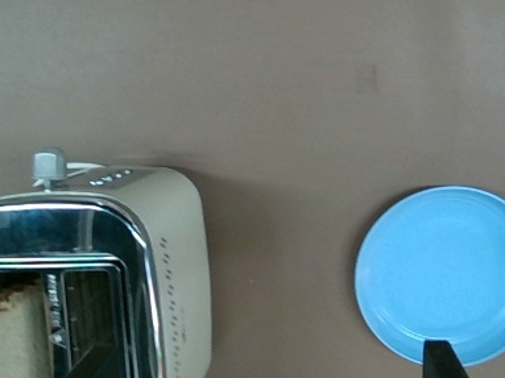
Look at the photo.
<question>The blue plate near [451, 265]: how far in front of the fingers, along the direction the hand points?
A: 9.2 inches B: 14.9 inches C: 5.7 inches</question>
<answer>B</answer>
<question>How far left/right, up/down and in/out from the fingertips is the slice near [0, 351]?
A: right 8.2 inches, up 3.6 inches, forward 7.4 inches B: right 8.2 inches, down 3.6 inches, forward 7.4 inches C: left 8.2 inches, down 3.6 inches, forward 7.4 inches D: left 8.2 inches, up 3.6 inches, forward 7.4 inches</question>
<answer>C</answer>
<question>What lateral correction lines the TCP up with the toaster?
A: left 5.2 inches B: right 5.2 inches</question>
<answer>A</answer>
<question>Sideways move to line up with the blue plate, please.
A: left 6.5 inches B: right 6.5 inches</question>
<answer>B</answer>
